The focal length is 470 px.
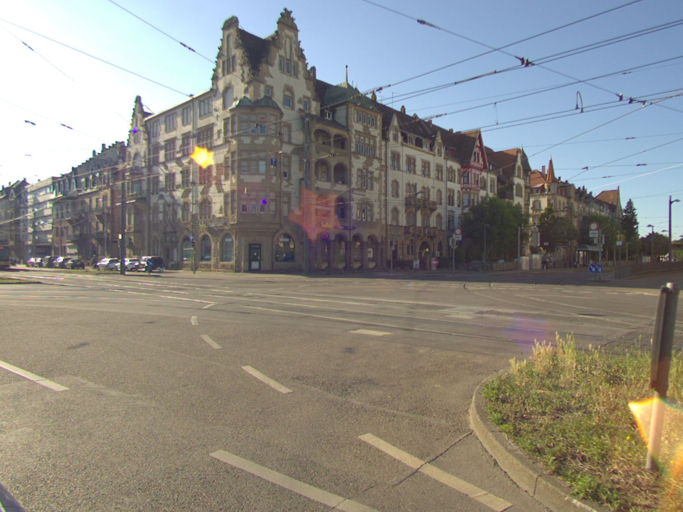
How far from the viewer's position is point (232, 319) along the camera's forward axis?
1190cm

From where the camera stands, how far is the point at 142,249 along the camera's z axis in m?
60.0

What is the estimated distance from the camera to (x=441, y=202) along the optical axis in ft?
222

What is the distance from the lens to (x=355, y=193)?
51.0m

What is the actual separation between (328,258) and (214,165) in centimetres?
1487

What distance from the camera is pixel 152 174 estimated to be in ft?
194

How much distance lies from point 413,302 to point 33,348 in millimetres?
11439

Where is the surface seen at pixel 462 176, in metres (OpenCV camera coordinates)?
(18.80, -11.91, 71.57)

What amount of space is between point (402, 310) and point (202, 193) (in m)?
40.7

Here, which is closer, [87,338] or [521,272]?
[87,338]

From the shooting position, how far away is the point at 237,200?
4405cm

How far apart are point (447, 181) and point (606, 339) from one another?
6254 cm

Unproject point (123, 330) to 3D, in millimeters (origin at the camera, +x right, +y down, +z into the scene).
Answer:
(-4661, 1540, 10303)

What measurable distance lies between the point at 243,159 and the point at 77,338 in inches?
1454

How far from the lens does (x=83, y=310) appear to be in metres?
14.2

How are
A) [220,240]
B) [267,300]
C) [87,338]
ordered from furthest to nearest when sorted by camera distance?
[220,240]
[267,300]
[87,338]

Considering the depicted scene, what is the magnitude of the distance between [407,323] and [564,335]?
339cm

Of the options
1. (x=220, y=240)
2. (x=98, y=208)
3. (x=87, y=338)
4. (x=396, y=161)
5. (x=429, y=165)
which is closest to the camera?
(x=87, y=338)

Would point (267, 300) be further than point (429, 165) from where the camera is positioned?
No

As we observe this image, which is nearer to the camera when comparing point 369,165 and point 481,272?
point 481,272

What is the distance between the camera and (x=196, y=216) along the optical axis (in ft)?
168

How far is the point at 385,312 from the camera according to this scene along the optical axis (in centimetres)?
1358

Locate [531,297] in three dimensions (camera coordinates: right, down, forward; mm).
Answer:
(7800, 1636, 18922)
